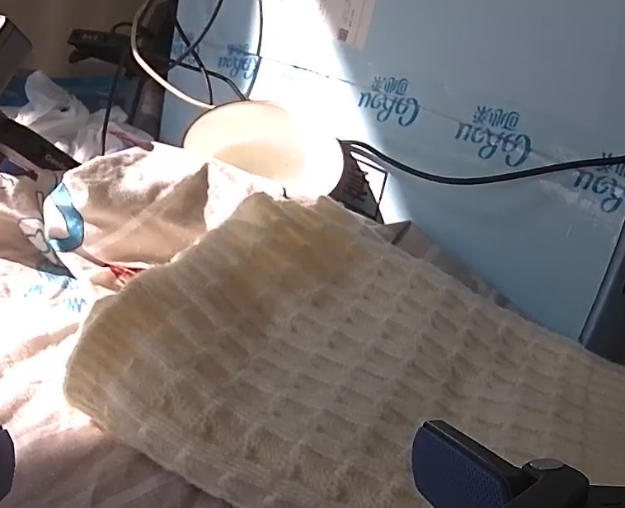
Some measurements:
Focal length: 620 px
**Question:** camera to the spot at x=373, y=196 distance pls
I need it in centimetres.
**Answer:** Somewhere near 43.5 cm.

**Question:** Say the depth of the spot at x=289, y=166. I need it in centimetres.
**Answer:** 42.2 cm or so.

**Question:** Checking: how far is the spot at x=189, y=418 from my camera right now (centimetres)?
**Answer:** 20.7 cm from the camera.

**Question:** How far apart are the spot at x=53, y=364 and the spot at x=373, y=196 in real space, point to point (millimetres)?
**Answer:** They're about 258 mm apart.

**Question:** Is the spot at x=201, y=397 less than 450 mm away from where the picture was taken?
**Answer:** yes

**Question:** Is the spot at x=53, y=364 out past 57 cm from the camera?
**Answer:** no

